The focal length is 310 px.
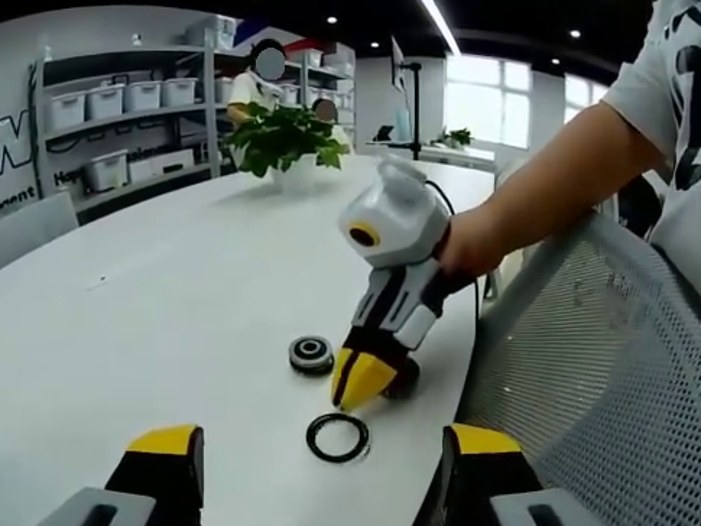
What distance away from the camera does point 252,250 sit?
53.4cm

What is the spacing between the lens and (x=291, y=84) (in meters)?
3.27

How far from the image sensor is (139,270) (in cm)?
46.4

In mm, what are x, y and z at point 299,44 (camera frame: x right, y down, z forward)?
(-674, -3201, 3573)

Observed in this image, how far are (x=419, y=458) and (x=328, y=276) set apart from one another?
29.6cm

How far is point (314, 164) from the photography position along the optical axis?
3.127ft

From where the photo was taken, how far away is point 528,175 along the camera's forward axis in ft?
0.84

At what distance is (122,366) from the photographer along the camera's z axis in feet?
0.84

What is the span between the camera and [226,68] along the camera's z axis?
2558mm

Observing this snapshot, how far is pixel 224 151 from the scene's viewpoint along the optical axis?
262.5 cm

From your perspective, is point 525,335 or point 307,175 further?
point 307,175

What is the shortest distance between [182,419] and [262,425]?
7.4cm

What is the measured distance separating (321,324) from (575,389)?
270 mm

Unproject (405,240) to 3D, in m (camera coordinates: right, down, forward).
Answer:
(0.041, -0.017, 0.224)

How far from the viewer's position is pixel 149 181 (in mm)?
1968

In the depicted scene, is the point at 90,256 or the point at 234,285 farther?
the point at 90,256

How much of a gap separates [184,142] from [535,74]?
5458 millimetres

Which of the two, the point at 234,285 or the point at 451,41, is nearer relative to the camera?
the point at 234,285

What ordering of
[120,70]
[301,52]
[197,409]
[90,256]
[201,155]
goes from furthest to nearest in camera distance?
[301,52]
[201,155]
[120,70]
[90,256]
[197,409]

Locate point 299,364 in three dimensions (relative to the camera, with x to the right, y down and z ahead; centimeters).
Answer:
(-4.5, 9.1, 26.2)

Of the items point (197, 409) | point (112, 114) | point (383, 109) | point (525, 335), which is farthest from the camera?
point (383, 109)

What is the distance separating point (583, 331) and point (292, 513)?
257 millimetres

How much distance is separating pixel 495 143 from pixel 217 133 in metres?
4.42
